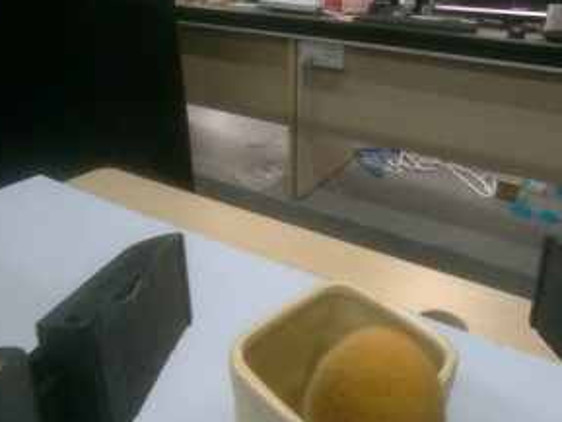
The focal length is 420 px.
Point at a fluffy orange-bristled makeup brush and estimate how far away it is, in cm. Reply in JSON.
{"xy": [374, 399], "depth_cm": 10.0}
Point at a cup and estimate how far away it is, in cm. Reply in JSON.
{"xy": [557, 22], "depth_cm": 134.9}
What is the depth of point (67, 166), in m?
1.183
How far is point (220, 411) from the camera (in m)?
0.279
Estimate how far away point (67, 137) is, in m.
1.168
